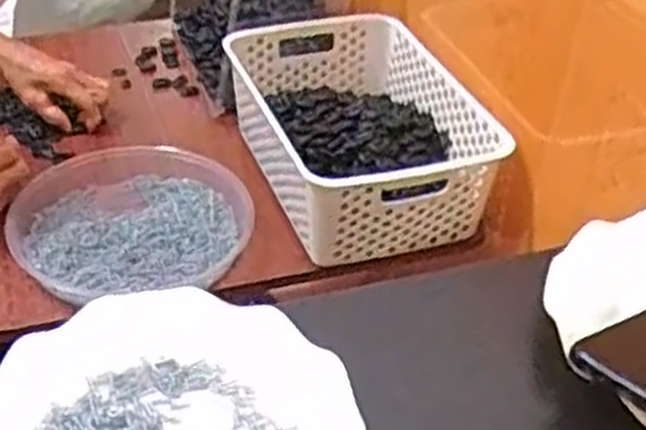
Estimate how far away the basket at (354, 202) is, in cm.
94.7
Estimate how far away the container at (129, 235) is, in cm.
92.1
